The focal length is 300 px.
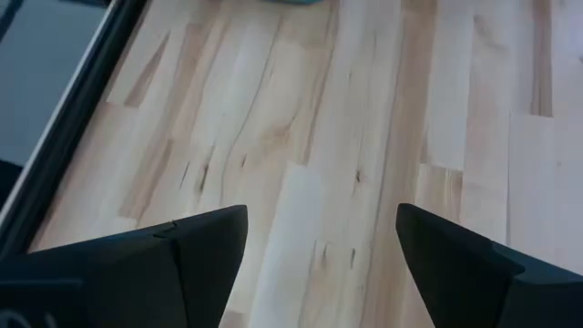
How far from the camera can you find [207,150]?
0.311 m

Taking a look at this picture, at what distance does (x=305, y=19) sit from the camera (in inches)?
14.08

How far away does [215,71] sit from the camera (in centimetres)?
34.0

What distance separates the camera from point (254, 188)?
29.8 cm

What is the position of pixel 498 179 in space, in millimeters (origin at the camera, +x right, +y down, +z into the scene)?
(205, 12, 293)

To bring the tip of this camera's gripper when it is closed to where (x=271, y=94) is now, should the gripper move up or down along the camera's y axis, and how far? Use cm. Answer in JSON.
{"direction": "up", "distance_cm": 10.0}

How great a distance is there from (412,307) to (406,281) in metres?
0.022

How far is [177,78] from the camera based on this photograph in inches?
13.33

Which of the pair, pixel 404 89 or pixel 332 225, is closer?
pixel 332 225

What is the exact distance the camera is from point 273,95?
1.077 feet

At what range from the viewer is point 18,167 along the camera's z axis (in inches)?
12.18

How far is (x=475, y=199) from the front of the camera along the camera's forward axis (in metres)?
0.287

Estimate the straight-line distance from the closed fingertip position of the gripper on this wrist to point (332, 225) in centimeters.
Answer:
18.1

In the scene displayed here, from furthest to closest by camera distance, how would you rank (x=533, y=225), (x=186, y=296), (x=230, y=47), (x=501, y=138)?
(x=230, y=47)
(x=501, y=138)
(x=533, y=225)
(x=186, y=296)

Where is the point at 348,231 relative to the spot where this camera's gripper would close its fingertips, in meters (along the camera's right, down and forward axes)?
(0.042, 0.043, 0.173)

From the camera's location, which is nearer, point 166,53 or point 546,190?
point 546,190

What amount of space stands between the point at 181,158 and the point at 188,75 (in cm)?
10.1

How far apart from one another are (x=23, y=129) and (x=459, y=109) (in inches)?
18.74

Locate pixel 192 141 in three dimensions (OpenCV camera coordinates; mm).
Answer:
(-109, -27, 315)

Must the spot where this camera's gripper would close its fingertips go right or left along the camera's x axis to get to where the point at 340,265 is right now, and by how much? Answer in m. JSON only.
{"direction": "right", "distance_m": 0.033}

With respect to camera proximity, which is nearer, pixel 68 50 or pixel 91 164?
pixel 91 164

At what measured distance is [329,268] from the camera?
27.3 centimetres

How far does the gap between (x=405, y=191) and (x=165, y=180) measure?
0.244 metres

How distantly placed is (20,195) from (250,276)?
0.241m

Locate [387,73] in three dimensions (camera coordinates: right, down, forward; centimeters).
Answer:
(10.5, -10.6, 33.2)

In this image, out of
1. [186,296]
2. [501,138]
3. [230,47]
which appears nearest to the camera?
[186,296]

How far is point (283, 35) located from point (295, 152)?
5.92 inches
